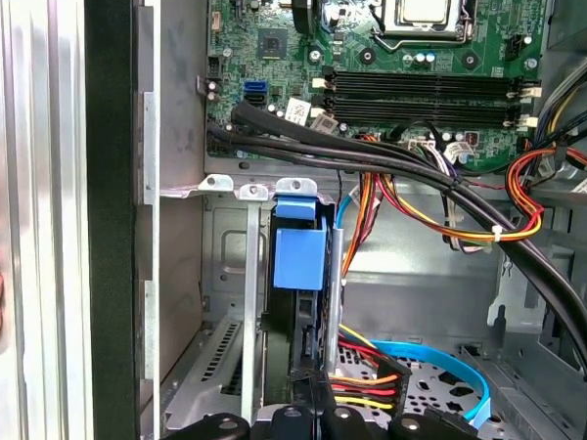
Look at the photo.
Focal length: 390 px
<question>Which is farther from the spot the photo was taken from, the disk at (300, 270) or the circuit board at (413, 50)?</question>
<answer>the circuit board</answer>
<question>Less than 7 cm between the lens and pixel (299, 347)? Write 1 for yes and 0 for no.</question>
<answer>0</answer>
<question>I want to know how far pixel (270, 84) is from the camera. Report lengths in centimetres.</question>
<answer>29.8 cm</answer>
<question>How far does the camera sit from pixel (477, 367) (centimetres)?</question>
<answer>29.1 cm</answer>
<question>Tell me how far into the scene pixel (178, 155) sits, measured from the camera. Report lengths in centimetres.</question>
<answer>25.6 cm</answer>
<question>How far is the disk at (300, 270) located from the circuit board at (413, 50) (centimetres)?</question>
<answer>21.1 cm</answer>
